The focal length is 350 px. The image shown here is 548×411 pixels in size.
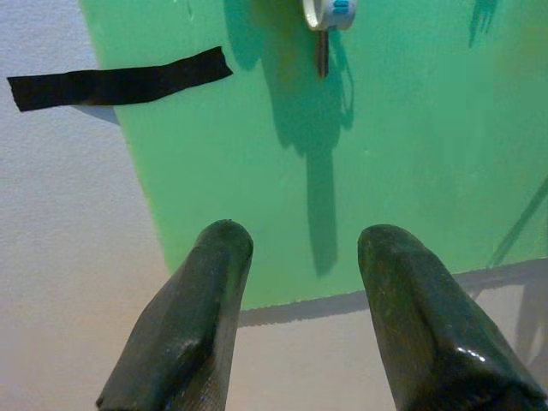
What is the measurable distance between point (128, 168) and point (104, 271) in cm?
7.6

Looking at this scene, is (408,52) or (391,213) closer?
(408,52)

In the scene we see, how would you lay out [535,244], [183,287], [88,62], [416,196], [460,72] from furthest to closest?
1. [535,244]
2. [416,196]
3. [460,72]
4. [88,62]
5. [183,287]

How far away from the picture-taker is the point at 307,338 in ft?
0.938

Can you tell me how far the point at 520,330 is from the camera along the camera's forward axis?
34.2 centimetres

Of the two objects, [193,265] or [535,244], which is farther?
[535,244]

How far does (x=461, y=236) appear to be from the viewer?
0.800 feet

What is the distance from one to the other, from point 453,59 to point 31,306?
0.291 m

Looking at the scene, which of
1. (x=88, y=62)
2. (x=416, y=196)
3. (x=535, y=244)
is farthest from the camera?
(x=535, y=244)

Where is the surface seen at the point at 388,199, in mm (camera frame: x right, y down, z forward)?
(68, -3, 214)

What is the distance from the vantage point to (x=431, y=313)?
0.203ft

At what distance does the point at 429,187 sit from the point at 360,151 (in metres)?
0.056

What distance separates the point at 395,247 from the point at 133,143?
0.143 meters

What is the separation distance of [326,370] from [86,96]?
28.8cm

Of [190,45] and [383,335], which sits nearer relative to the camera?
[383,335]

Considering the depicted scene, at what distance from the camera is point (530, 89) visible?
0.192 m

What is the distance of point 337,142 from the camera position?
189mm

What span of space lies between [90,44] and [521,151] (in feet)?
0.798

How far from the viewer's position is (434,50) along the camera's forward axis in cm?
17.3

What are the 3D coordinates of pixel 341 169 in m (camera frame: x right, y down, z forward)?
(0.036, -0.020, 0.198)

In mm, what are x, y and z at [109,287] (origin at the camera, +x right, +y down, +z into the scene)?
(-110, 53, 224)

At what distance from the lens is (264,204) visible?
0.201 meters

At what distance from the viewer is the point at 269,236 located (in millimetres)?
213
